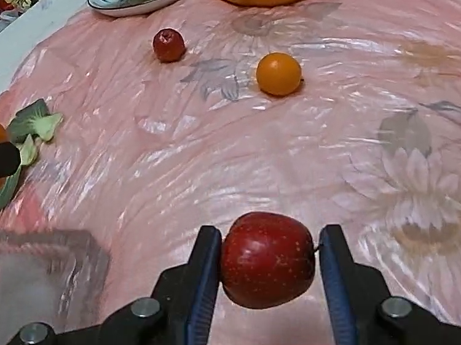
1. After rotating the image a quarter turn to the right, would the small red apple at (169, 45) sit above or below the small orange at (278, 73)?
above
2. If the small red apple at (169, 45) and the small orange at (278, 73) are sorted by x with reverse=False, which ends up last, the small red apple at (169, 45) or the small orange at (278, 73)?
the small orange
